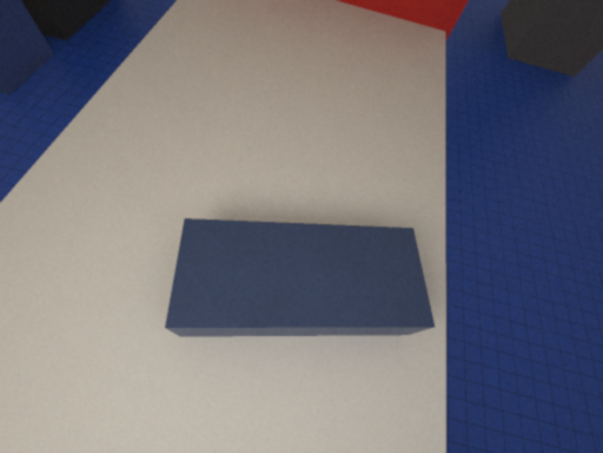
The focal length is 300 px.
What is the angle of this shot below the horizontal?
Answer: approximately 62 degrees
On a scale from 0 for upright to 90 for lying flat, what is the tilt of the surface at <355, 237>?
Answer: approximately 90 degrees
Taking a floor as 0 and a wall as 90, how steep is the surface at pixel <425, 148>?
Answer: approximately 0 degrees
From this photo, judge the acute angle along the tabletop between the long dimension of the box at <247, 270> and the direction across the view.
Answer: approximately 1 degree
